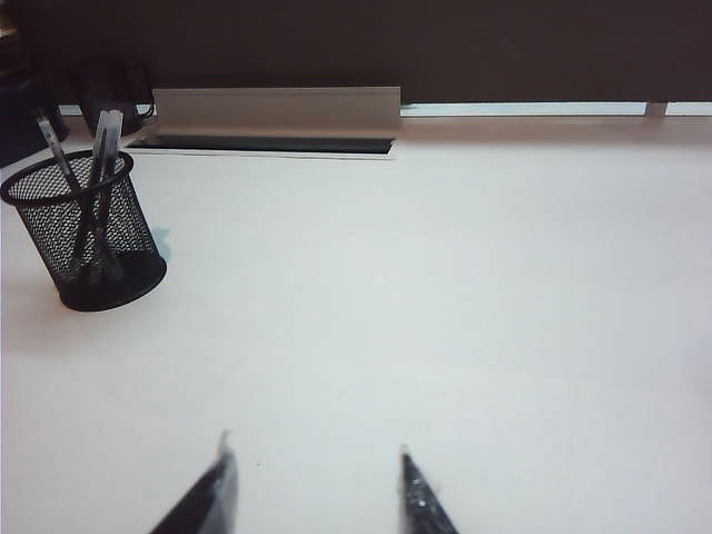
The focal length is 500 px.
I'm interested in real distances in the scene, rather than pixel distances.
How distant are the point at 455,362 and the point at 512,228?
0.175 m

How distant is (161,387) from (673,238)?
402mm

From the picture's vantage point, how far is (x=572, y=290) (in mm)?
368

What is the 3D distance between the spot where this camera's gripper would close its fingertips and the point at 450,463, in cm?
18.3

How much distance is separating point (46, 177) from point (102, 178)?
49 mm

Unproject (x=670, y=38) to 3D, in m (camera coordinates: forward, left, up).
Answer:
(0.582, -0.354, 0.261)

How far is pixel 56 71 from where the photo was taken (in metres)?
0.789

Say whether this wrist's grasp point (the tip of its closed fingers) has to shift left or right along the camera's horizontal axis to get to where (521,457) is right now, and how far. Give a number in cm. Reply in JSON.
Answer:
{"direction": "right", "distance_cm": 9.0}

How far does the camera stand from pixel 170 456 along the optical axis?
0.275m

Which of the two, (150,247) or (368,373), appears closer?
(368,373)

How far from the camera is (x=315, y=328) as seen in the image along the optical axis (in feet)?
1.161

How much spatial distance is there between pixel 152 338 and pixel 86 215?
98 millimetres

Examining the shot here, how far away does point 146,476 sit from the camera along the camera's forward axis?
0.266 meters

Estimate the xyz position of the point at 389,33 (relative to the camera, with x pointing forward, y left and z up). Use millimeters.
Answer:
(648, -35, 295)

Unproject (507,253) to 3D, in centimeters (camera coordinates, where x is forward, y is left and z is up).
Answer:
(41.4, -11.9, 1.0)

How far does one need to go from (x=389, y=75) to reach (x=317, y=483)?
0.562 metres

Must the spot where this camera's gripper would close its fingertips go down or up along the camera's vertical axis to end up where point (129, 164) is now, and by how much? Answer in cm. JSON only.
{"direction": "up", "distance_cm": 11.3}

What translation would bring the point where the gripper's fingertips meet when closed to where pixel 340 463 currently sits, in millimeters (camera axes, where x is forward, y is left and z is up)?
(168, 2, -66)

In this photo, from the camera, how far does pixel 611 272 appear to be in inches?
15.04

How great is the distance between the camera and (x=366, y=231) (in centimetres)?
46.2

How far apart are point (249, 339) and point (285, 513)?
0.436 feet

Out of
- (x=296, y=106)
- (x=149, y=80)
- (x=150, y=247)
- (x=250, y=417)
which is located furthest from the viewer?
(x=149, y=80)

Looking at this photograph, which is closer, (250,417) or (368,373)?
(250,417)

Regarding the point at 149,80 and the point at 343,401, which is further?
the point at 149,80

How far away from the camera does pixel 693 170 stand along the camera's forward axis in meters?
0.513

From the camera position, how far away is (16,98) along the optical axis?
2.207 ft

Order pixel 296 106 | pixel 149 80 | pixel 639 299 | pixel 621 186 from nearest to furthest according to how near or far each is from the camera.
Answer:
pixel 639 299 → pixel 621 186 → pixel 296 106 → pixel 149 80
